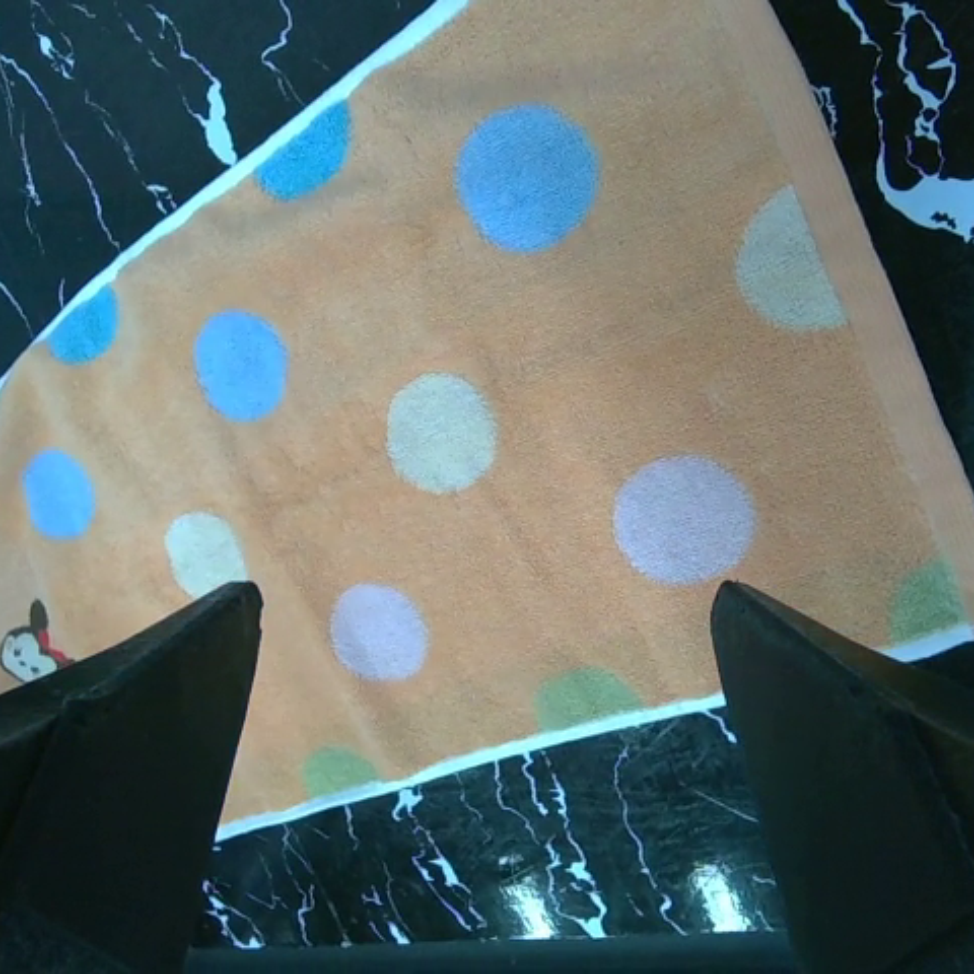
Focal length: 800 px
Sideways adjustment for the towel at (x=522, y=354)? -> 12 millimeters right
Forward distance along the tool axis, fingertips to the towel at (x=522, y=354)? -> 127 millimeters
